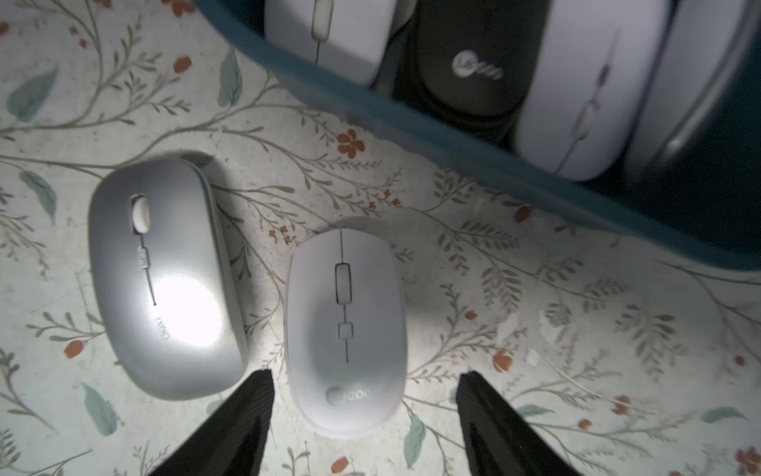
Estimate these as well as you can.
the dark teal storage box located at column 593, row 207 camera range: 8.2 cm
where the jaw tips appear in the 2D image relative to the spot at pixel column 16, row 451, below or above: above
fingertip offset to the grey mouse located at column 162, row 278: left: 9.0 cm; up: 2.0 cm; forward: 3.2 cm
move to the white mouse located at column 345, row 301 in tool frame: left: 1.2 cm; up: 0.8 cm; forward: 3.2 cm
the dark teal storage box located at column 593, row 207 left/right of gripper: right
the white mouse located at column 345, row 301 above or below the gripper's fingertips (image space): above
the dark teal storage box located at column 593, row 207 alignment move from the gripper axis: right: 6.8 cm; up: 5.8 cm
